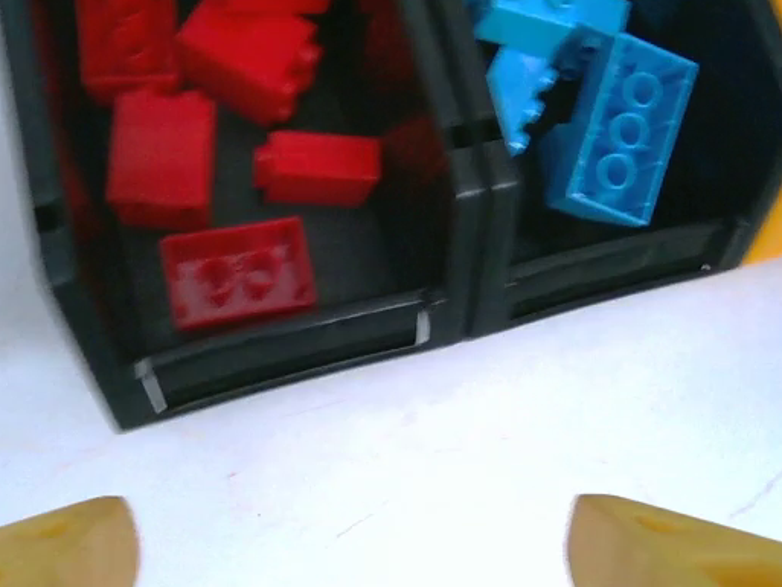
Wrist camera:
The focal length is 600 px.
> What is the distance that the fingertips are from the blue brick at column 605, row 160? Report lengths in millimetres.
180
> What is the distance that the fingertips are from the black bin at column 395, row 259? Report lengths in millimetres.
147
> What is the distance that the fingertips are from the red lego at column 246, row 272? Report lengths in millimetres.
130
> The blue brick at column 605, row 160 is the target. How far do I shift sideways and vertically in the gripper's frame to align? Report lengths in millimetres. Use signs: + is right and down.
[94, -25]
